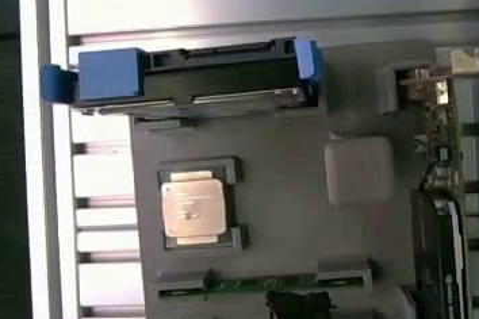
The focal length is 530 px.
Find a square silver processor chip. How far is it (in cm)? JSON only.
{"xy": [191, 198], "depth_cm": 36.2}
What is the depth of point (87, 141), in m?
0.392
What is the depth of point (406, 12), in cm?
37.4
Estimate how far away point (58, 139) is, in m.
0.393
